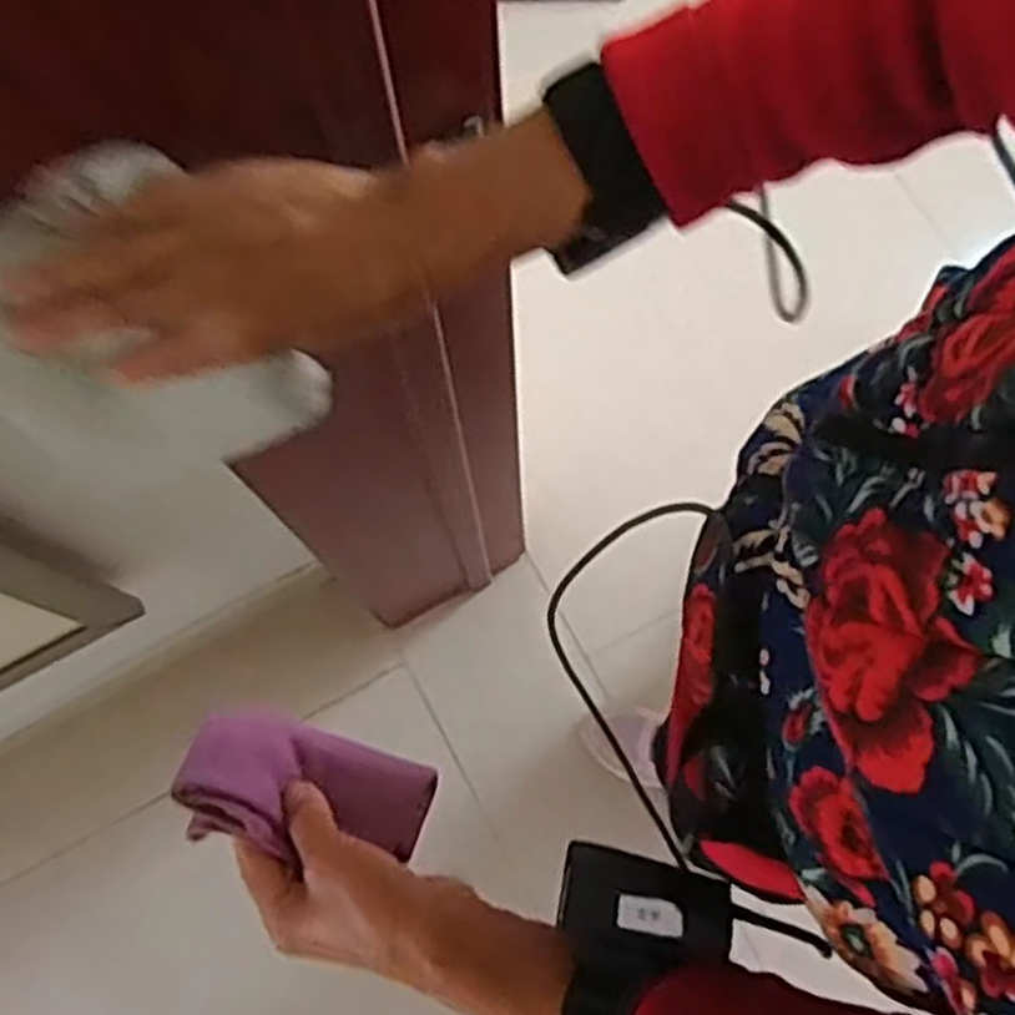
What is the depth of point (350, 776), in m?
0.488
